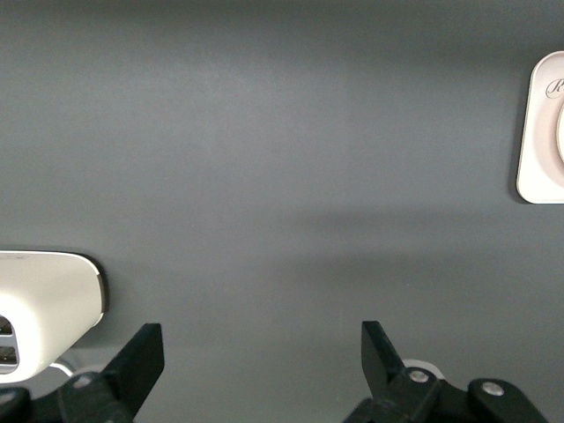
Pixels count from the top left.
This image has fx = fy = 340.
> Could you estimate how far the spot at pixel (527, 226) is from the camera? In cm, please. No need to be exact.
55 cm
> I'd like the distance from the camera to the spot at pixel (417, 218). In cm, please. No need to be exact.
55 cm
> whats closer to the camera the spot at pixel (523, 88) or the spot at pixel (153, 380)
The spot at pixel (153, 380)
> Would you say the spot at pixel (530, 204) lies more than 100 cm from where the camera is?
No
